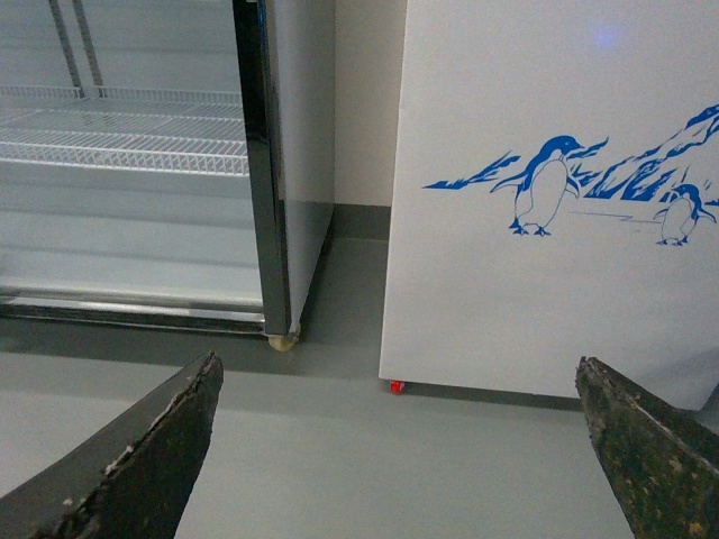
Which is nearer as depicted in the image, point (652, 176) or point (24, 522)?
point (24, 522)

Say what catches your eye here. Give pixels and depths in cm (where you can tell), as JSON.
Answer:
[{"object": "fridge", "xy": [539, 225], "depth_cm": 54.4}, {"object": "smooth grey floor", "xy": [371, 450]}, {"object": "yellowish wheel", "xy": [282, 340]}]

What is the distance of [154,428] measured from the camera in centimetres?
7.3

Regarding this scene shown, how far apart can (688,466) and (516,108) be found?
0.479 m

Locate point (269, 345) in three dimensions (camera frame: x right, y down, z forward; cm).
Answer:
(-19.7, 15.2, 97.9)

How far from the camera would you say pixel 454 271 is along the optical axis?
59.1 cm

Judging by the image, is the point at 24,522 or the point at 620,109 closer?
the point at 24,522

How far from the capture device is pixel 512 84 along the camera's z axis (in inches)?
18.59

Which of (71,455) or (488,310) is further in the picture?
(488,310)

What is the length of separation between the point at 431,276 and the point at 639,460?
0.520m

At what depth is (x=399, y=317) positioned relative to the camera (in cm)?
62.7

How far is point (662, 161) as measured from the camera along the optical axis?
0.483 meters

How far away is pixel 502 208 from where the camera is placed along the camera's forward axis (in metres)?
0.540

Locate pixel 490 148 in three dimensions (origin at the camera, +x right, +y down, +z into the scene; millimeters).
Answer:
(149, -144, 507)

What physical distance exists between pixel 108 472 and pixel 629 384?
0.092 metres

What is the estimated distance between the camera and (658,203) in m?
0.506

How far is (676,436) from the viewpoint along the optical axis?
73mm

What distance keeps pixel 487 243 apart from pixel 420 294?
11.2 cm
